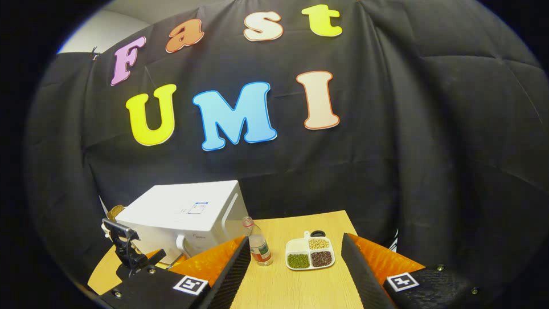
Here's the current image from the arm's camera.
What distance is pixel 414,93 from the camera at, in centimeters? 54.2 cm
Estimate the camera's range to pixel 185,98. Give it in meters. 0.776 m
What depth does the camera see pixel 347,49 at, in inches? 28.8 in
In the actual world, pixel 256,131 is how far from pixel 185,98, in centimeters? 40.1 cm
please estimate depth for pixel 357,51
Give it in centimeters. 72.5 cm
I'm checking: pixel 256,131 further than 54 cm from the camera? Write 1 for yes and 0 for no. 1
